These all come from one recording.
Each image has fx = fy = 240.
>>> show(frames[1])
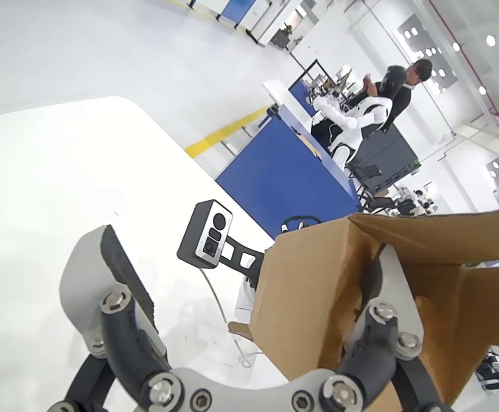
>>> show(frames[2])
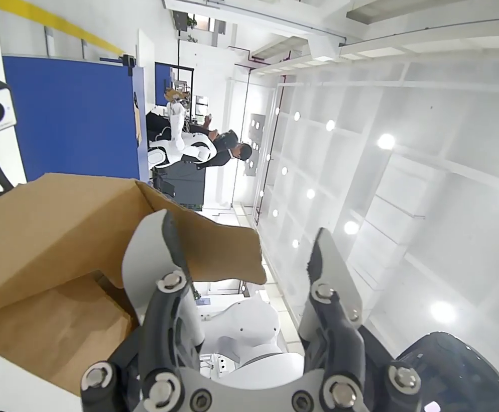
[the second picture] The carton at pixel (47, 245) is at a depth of 0.084 meters.
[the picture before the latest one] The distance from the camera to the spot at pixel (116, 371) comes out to 0.061 meters.
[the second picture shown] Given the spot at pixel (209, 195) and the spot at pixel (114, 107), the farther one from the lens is the spot at pixel (209, 195).
